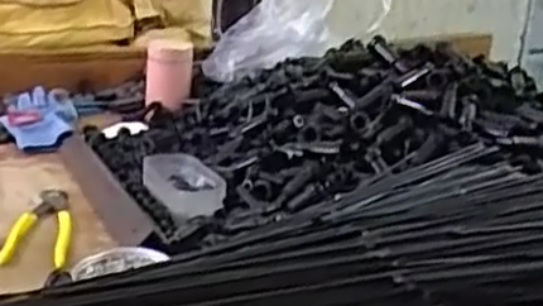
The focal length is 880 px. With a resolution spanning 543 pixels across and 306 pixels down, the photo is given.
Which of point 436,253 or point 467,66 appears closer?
point 436,253

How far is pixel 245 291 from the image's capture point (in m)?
0.589

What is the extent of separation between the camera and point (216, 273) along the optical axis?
1.939ft

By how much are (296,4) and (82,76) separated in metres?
0.319

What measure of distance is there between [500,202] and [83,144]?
542 mm

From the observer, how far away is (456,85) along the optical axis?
989 mm

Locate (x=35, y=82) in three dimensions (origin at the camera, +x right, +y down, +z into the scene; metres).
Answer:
(-0.329, -0.098, 1.219)

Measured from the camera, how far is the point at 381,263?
627mm

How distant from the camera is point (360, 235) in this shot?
25.53 inches

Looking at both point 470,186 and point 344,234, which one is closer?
point 344,234

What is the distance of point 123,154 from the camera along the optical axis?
105.5 centimetres

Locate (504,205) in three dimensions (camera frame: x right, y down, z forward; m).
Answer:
(0.187, 0.042, 0.705)

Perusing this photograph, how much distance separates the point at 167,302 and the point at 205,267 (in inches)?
1.61

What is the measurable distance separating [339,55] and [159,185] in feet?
0.977

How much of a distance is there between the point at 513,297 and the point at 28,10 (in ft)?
5.724

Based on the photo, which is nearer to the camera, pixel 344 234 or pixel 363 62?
pixel 344 234

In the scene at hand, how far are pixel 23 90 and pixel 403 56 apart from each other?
1.719 ft

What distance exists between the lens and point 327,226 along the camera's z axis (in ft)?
2.145

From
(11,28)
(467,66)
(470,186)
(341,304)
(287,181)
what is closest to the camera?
(341,304)

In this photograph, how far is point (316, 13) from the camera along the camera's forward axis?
1.175 metres

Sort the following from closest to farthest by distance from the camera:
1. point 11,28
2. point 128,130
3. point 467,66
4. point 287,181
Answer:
point 287,181 < point 467,66 < point 128,130 < point 11,28

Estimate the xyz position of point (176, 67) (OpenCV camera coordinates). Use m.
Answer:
(-0.133, -0.118, 1.214)

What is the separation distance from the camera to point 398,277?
0.614 metres
